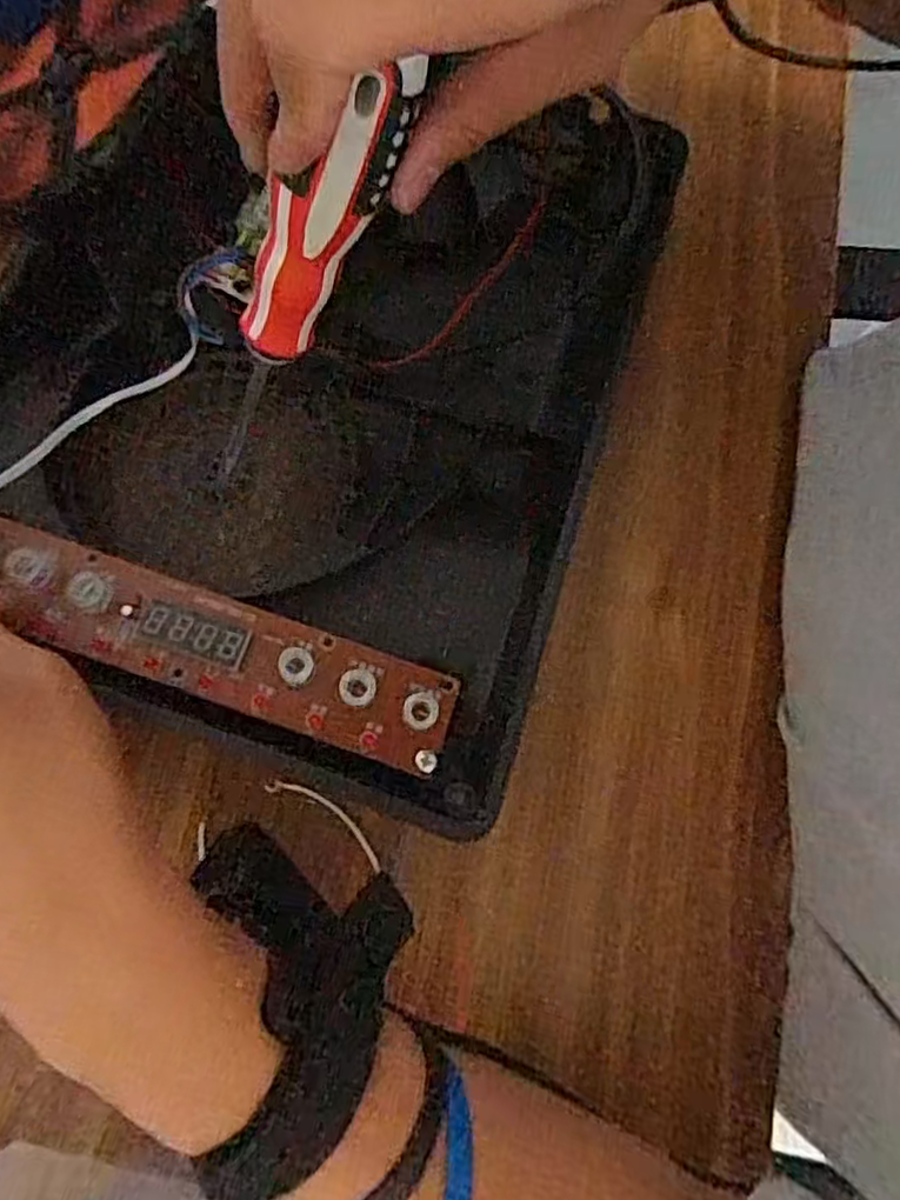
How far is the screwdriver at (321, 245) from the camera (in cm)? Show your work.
Edge pixels: (428, 65), (215, 477)
True size across the line of sight ~ 14.9 cm
Size in pixels = sqrt((428 - 215)**2 + (477 - 65)**2) = 464 px
Focal length ~ 810 px
Depth = focal length * true size / size in pixels = 810 * 14.9 / 464 = 26.0 cm
